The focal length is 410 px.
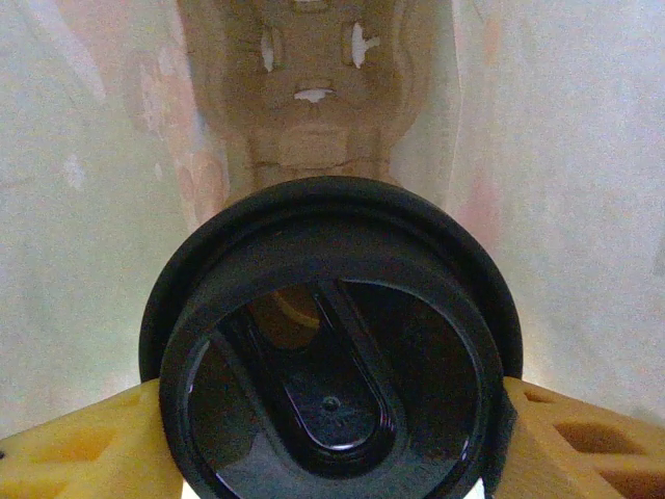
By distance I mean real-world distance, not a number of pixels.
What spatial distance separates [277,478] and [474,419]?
0.148 ft

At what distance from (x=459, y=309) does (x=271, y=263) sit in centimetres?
3.8

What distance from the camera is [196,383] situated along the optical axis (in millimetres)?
84

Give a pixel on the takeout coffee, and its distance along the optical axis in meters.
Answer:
[333, 355], 0.088 meters

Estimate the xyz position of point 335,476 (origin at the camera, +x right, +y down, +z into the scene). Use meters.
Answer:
(0.002, 0.050, 0.091)

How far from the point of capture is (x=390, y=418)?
8.9cm

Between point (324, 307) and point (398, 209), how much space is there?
27mm

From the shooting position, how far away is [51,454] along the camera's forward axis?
6.8 centimetres

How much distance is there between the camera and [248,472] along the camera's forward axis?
9.0cm

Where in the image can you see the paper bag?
(581, 157)

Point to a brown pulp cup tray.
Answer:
(313, 94)

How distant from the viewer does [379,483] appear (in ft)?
0.297

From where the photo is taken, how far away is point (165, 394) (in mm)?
82

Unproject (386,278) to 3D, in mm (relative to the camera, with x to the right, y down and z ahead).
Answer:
(11, 5, 78)

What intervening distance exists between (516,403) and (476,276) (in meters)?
0.030

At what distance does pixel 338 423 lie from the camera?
3.62 inches

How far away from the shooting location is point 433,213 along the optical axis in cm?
9.2
